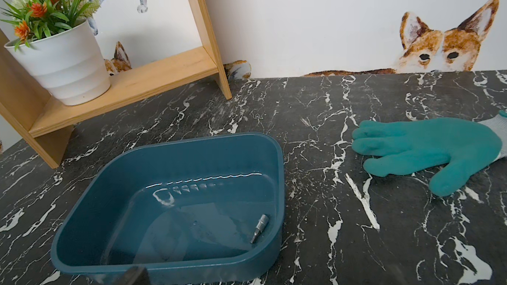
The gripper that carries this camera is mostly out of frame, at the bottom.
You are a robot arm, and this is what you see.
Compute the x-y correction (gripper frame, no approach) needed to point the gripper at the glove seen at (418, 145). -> right by 0.198 metres, down by 0.067 metres
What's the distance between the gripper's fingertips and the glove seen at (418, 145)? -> 0.308 metres
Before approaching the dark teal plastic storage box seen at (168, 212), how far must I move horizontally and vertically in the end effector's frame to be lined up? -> left by 0.137 metres, down by 0.151 metres
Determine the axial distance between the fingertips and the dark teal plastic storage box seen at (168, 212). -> 0.197 metres
